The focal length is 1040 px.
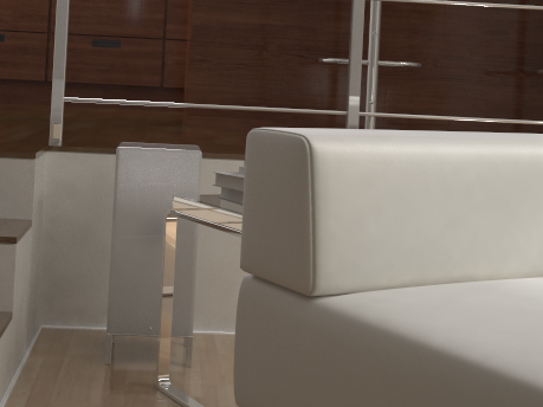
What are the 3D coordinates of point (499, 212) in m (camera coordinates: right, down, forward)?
(0.32, 0.01, 1.47)

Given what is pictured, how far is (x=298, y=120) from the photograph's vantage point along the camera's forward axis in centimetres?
392

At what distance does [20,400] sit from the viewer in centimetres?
206

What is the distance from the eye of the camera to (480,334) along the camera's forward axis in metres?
1.13

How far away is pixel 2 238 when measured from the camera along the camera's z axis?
82.7 inches

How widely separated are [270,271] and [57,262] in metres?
1.34

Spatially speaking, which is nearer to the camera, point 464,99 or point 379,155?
point 379,155

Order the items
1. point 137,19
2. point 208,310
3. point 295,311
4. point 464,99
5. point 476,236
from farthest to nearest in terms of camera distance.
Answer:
point 137,19 > point 464,99 > point 208,310 > point 476,236 > point 295,311

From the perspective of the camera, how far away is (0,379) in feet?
6.60

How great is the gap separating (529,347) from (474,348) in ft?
0.18

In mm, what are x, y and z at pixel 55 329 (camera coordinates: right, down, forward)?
(-537, 308, 2614)

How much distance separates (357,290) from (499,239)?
24 centimetres

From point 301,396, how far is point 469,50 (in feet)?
9.33

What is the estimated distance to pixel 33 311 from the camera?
2502 mm

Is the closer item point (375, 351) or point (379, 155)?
point (375, 351)

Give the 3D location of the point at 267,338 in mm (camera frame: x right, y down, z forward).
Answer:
(-5, 175, 1400)

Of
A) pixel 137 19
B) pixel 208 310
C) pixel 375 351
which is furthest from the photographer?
pixel 137 19

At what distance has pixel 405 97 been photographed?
13.0 feet

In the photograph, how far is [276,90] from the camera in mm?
3899

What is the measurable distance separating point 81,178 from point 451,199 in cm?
138

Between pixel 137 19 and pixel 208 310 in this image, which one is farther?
pixel 137 19

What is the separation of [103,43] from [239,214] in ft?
12.4

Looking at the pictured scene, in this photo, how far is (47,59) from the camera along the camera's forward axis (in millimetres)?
5459
